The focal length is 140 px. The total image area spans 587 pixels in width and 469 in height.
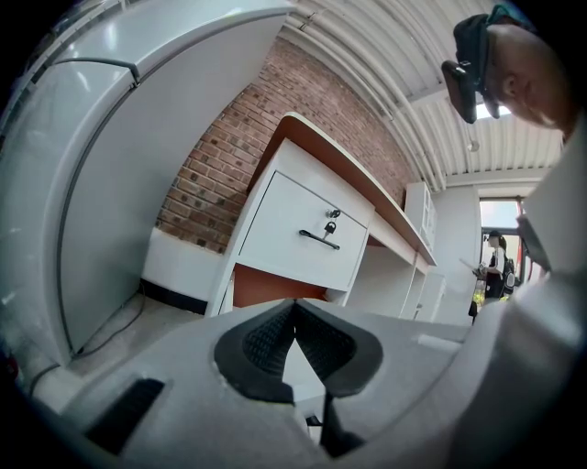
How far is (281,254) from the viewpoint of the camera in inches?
10.48

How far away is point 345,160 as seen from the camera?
0.870 ft

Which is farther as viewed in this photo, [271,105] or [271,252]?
[271,105]

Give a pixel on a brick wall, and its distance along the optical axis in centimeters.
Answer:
(215, 183), 65.8 centimeters

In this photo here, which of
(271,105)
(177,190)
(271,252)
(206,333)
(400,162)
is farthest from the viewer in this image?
(400,162)

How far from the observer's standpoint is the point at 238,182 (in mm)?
715

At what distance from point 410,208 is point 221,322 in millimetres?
2200

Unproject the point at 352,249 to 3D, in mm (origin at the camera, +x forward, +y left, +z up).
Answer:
(356, -154, -51)

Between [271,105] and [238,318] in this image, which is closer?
[238,318]

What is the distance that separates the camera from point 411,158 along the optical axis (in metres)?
1.843

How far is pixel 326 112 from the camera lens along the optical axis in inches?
38.87

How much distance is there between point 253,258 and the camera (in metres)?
0.243

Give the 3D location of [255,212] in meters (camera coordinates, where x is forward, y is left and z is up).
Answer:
(0.243, 0.072, 0.034)

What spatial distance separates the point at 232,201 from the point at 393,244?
31.42 inches

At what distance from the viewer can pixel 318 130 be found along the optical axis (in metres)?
0.220

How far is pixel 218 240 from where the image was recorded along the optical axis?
2.228ft

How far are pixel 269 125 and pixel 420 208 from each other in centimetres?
195.0

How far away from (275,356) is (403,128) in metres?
2.687
